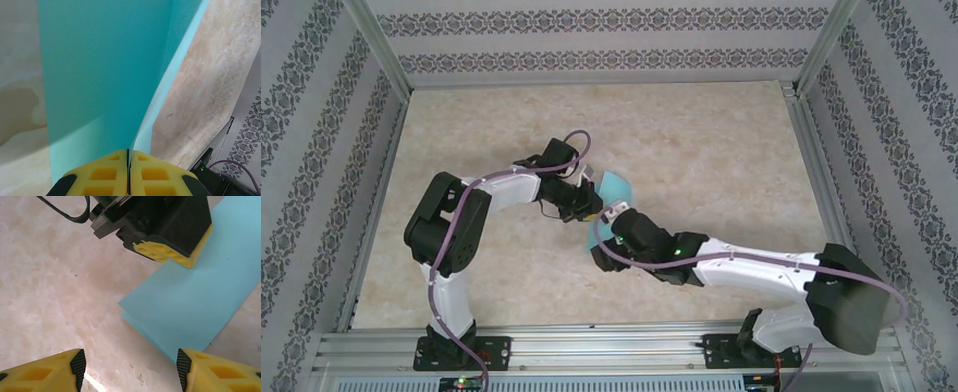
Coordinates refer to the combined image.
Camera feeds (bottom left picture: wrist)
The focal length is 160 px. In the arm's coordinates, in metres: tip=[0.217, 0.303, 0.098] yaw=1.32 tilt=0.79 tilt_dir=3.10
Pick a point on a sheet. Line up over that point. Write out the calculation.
Sheet: pixel (196, 302)
Spot straight below the gripper: (148, 352)
Gap right in the image ~ 0.056 m
Gap up in the image ~ 0.054 m
Image right, in the arm's axes = (cos(yaw), sin(yaw)) = (cos(1.32), sin(1.32)) = (0.248, 0.969)
Image up, in the arm's axes = (-sin(yaw), cos(yaw)) = (-0.969, 0.248)
Move = gap right * image right + gap up * image up = 0.056 * (0.248, 0.969) + 0.054 * (-0.969, 0.248) = (-0.038, 0.068) m
Target = tip + move = (0.217, 0.303) + (-0.038, 0.068) = (0.179, 0.371) m
Length of the move = sqrt((-0.038)**2 + 0.068**2) = 0.078 m
Lined up to begin with (within 0.02 m)? 0.078 >= 0.02, so no
